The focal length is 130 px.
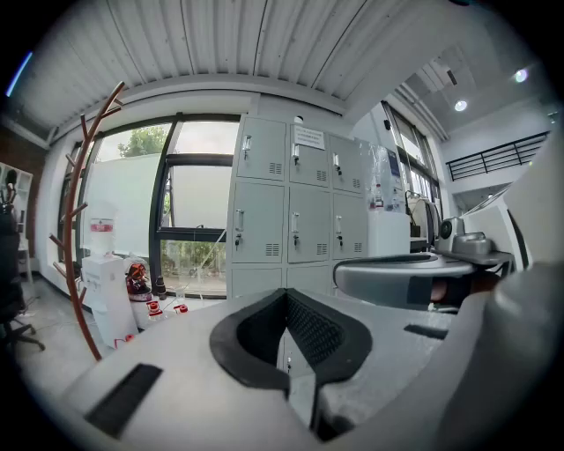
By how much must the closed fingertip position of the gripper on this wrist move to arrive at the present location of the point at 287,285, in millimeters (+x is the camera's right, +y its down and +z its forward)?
(16, 286, 585)

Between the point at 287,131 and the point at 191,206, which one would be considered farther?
the point at 191,206

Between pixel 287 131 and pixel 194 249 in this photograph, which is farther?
pixel 194 249

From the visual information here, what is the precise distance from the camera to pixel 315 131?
799 mm

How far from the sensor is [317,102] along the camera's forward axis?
1.299m

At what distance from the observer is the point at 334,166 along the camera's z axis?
0.817 metres

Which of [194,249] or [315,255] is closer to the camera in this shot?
[315,255]

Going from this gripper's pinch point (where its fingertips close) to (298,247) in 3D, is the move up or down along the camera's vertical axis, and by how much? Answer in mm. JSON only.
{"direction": "down", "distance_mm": 76}

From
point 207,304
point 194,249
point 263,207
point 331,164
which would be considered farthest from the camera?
point 194,249

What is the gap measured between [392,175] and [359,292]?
1.408 meters

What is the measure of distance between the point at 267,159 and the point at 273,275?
0.637 m

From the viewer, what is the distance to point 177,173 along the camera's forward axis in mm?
1264

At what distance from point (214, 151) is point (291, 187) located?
4.086ft

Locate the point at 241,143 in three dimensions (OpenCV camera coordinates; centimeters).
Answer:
(-24.0, -46.3, 67.0)

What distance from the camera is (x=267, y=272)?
2.205ft

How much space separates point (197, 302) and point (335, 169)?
166.4cm

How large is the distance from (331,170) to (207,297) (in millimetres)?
1629

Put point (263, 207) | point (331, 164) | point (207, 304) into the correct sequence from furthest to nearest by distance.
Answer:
point (207, 304)
point (331, 164)
point (263, 207)

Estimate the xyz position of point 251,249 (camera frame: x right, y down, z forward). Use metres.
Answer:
(-0.161, 0.129, 0.659)

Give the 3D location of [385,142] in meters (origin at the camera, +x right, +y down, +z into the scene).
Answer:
(1.703, -1.373, 1.687)

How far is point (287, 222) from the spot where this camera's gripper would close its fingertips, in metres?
0.606

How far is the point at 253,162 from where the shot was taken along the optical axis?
68.3 centimetres

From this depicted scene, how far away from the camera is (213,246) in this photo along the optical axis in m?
1.321

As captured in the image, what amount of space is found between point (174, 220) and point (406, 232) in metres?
2.336

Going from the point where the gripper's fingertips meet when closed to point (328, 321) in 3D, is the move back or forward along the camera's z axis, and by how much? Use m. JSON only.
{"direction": "back", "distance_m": 0.053}

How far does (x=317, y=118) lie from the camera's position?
136.6cm

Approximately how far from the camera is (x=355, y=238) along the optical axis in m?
0.827
